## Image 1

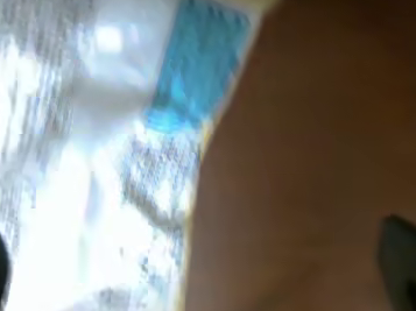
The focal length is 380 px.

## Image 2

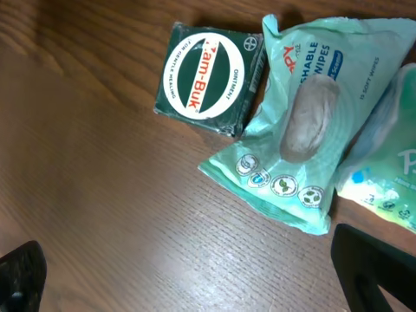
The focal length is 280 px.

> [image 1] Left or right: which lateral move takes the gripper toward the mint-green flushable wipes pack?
left
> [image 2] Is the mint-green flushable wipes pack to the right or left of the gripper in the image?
right
